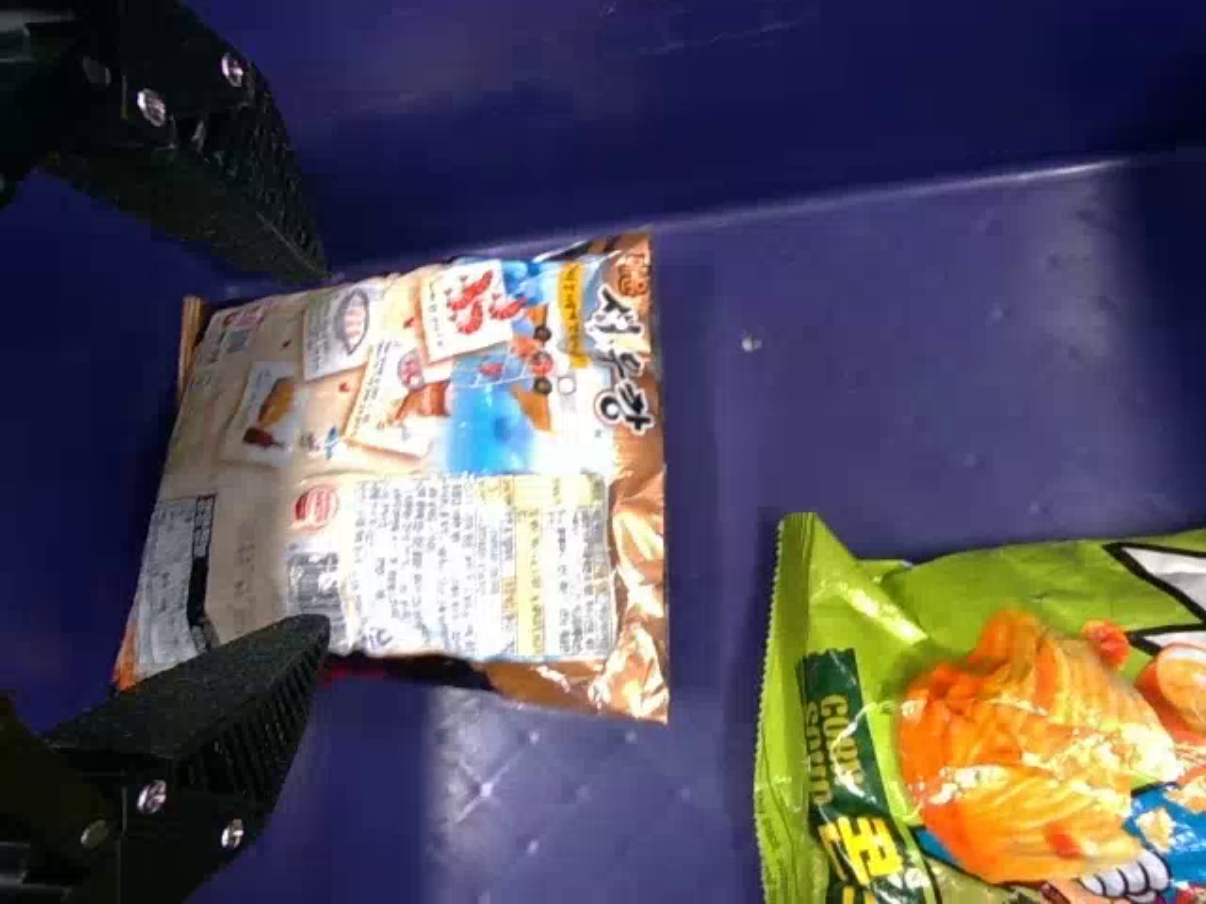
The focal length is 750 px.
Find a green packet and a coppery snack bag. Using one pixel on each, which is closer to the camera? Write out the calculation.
Green packet: pixel (918, 726), depth ≈ 20.4 cm
Coppery snack bag: pixel (417, 456), depth ≈ 25.6 cm
Comparison: 20.4 < 25.6
Answer: green packet
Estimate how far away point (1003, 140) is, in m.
0.26
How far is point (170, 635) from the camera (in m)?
0.26
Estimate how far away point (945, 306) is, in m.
0.27
